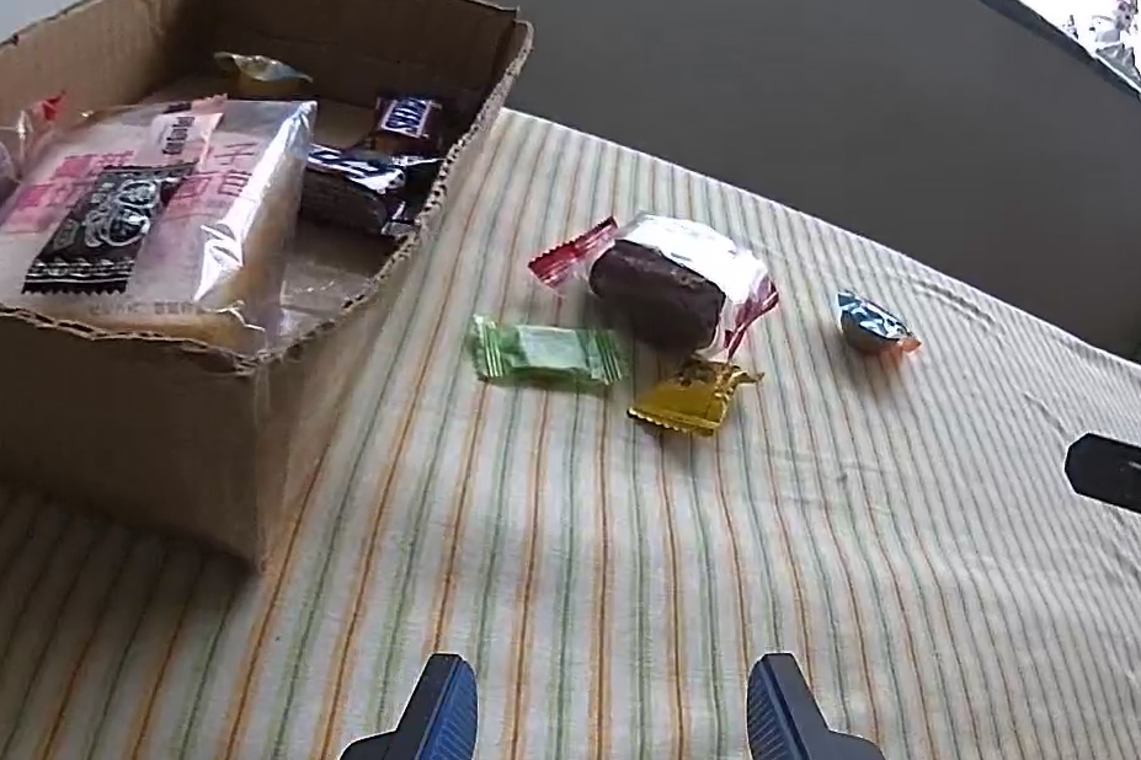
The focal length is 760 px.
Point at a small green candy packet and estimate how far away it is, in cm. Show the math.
Position in the image: (513, 351)
Opposite edges: (471, 346), (630, 364)
Span in pixels = sqrt((630 - 471)^2 + (364 - 346)^2) = 160 px
True span: about 5.1 cm
Distance from the camera = focal length * true span / span in pixels = 760 * 5.1 / 160 = 24.2 cm
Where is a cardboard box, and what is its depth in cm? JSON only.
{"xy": [171, 434], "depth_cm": 11.6}
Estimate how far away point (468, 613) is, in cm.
16.4
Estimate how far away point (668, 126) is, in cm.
71.0
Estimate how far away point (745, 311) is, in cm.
24.0
